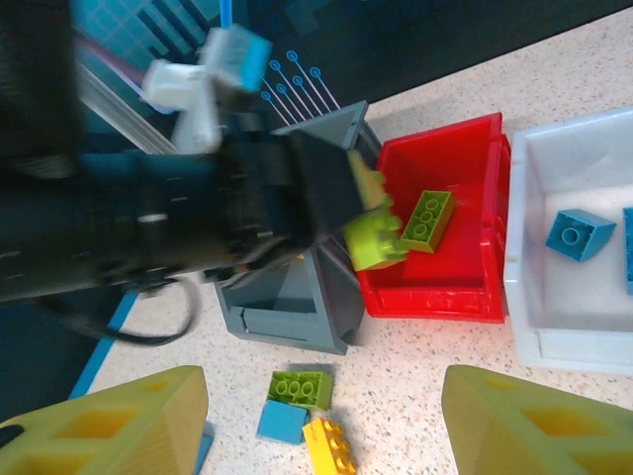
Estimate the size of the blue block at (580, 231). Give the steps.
Physical size: about 3.7 cm
Endpoints: (571, 257), (588, 213)
Apparent size = sqrt((588 - 571)^2 + (257 - 213)^2) = 47 px
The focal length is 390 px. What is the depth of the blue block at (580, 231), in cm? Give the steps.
Distance = focal length * physical size / apparent size = 390 * 3.7 / 47 = 30.7 cm
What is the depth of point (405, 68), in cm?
56.4
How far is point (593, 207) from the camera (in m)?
0.33
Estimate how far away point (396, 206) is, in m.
0.41
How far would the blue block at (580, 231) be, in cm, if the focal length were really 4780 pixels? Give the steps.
Distance = focal length * physical size / apparent size = 4780 * 3.7 / 47 = 376.3 cm
